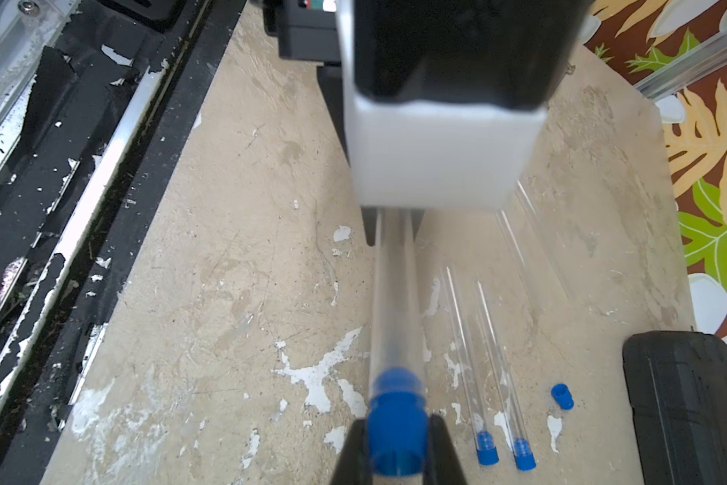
- Project the fingertip-to-test tube located at (x=474, y=395) vector onto the approach axis: how long is it, in cm? Answer in JSON.
- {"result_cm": 16.3}
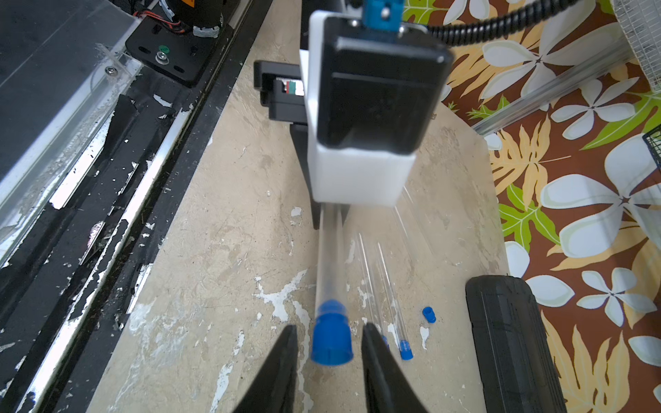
- Project the fingertip-to-test tube located at (x=393, y=304) vector onto the approach axis: how long is it, in cm? Answer in JSON.
- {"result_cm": 19.2}
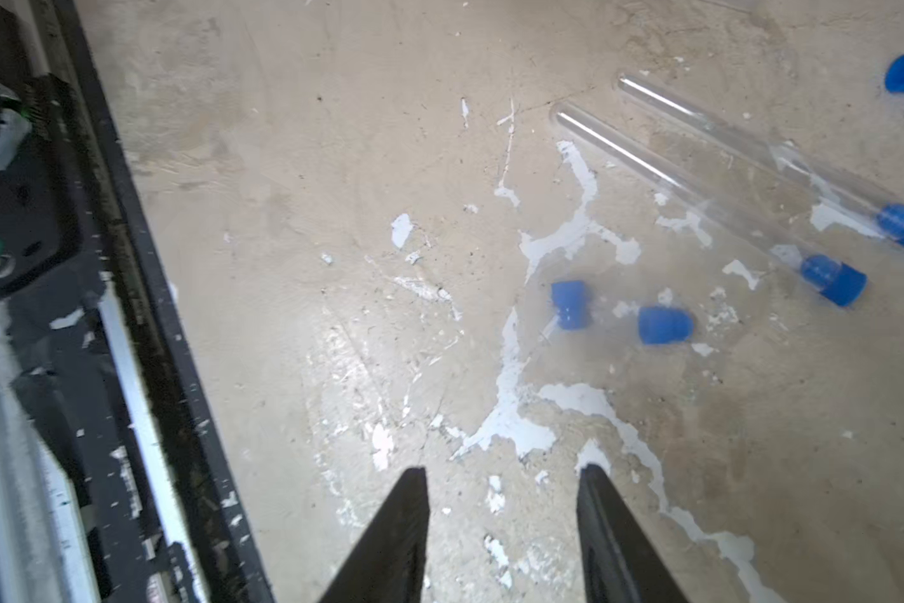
- Project the fingertip-to-test tube located at (x=831, y=277) vector onto the approach axis: how long is it, in cm? Answer in JSON.
- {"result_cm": 10.2}
